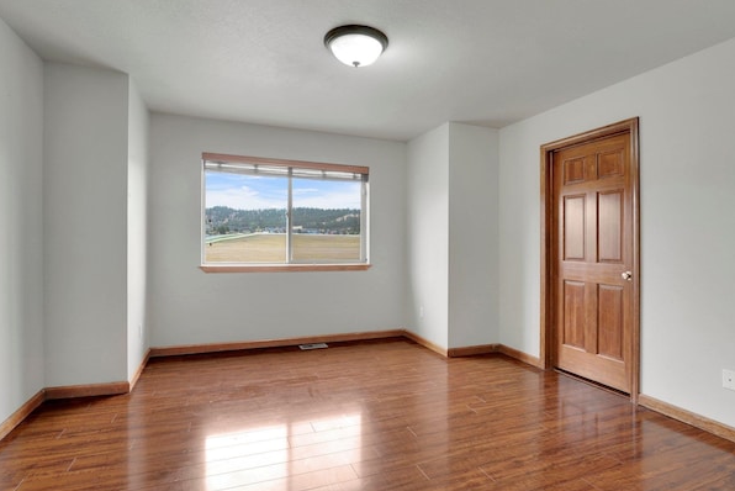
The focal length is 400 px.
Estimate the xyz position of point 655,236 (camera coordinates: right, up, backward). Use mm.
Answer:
(2047, 67, -2814)

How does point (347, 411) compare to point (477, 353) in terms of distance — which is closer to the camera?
point (347, 411)

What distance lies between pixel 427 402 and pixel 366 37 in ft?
8.21

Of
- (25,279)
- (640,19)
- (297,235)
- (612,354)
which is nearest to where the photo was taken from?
(640,19)

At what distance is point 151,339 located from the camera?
3.99 meters

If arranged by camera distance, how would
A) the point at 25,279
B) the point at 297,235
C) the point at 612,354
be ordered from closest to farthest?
the point at 25,279 → the point at 612,354 → the point at 297,235

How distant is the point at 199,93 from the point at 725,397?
4.38 metres

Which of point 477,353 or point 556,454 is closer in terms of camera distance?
point 556,454

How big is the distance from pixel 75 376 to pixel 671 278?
4.29 meters

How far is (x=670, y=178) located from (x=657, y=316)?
0.97m

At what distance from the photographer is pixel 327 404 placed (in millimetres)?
2898

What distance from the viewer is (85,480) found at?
1939mm

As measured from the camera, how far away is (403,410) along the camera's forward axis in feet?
9.14

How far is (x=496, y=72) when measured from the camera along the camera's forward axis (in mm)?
2916

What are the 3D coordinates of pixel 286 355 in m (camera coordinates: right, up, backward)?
(-0.84, -1.14, -4.12)

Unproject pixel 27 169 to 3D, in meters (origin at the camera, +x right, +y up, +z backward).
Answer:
(-2.27, 0.51, -2.64)

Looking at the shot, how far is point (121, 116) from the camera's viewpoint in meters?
3.00

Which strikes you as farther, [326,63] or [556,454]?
[326,63]

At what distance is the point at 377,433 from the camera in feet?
8.01

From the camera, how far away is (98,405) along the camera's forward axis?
110 inches

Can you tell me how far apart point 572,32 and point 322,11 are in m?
1.48

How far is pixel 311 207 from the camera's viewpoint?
4694 millimetres

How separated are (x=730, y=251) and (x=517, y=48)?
181cm
